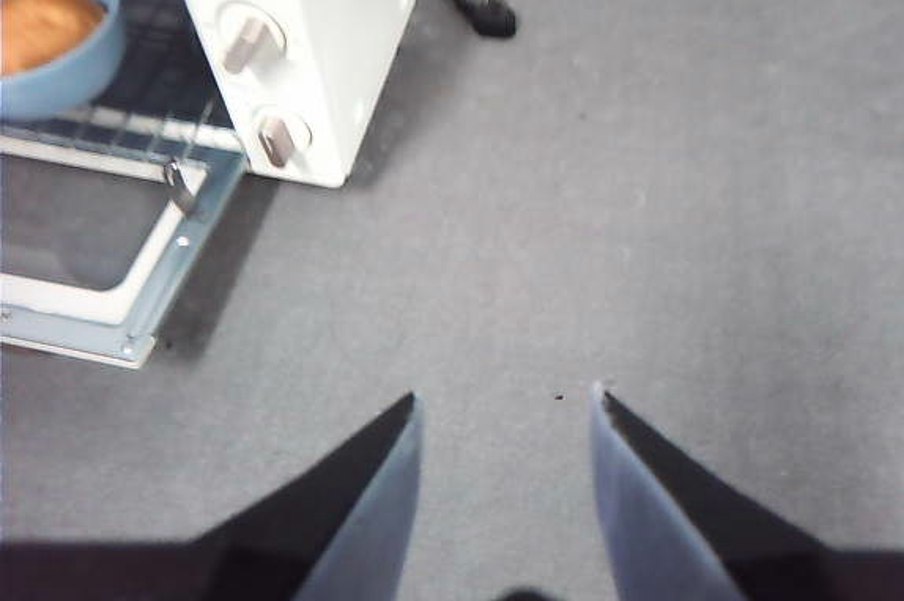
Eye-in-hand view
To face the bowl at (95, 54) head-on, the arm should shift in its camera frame up.
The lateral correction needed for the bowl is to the left.
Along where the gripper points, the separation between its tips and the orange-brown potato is 30.9 centimetres.
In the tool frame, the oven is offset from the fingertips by 10.1 centimetres left, 6.6 centimetres up and 32.3 centimetres forward.
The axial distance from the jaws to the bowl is 30.4 centimetres.
